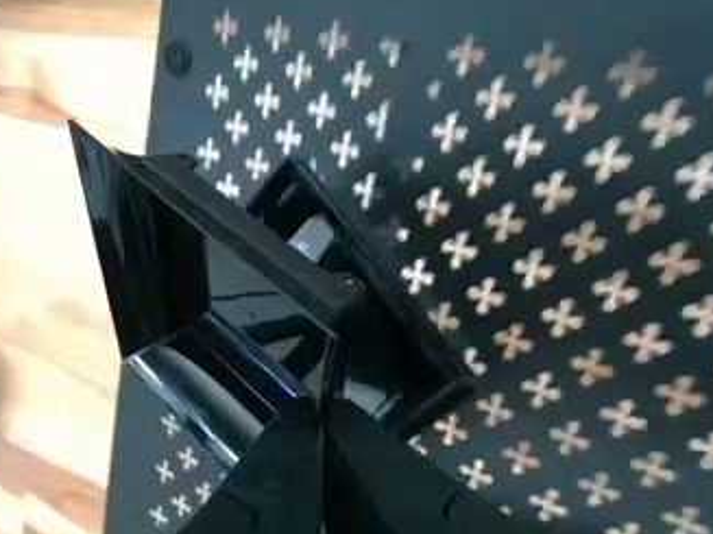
Measured in 3D, the distance from the surface at (x=16, y=299) to the surface at (x=201, y=328) is 39.8 centimeters.
The direct distance between the surface at (x=653, y=354) and the surface at (x=637, y=437) works out to 1.7 centimeters.
The estimated depth of the surface at (x=365, y=504) from the camera is 7.4 centimeters.
Between the surface at (x=513, y=286) and the surface at (x=16, y=299), the nearer to the camera turns out to be the surface at (x=513, y=286).
A string stretched from the surface at (x=513, y=286) to the surface at (x=522, y=114) would measure 3.4 centimeters.
